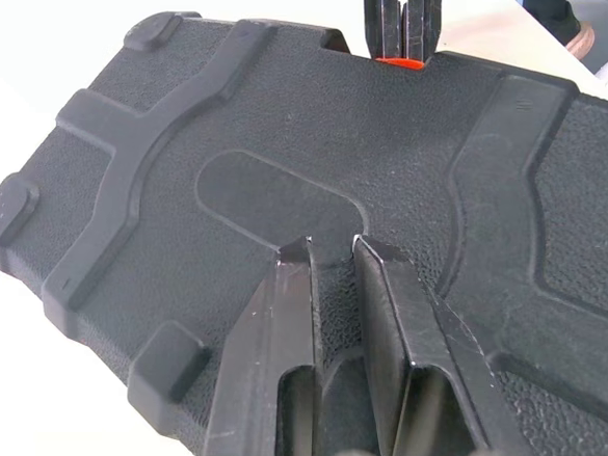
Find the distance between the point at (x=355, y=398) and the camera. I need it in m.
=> approx. 0.088 m
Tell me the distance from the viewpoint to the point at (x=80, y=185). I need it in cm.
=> approx. 17.1 cm
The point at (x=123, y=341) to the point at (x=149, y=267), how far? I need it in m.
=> approx. 0.025 m
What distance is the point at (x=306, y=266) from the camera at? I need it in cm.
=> approx. 7.8 cm
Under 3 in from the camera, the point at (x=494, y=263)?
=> no
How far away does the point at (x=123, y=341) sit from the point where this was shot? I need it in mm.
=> approx. 130 mm
